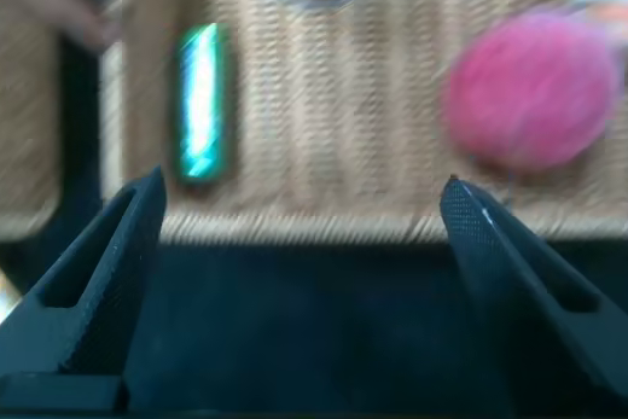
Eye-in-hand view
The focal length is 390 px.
The real width of the pink apple is roughly 6 cm.
The distance from the camera to the pink apple is 15 cm.
